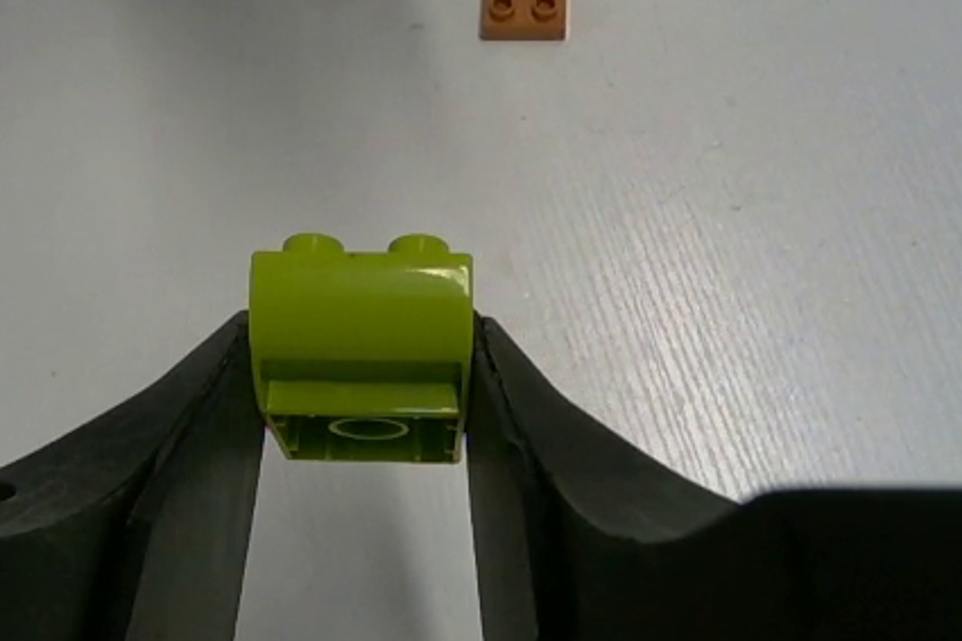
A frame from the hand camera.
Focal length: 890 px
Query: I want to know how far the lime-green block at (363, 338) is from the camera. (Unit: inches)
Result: Around 4.9in.
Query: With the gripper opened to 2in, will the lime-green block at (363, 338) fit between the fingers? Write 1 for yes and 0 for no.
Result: 1
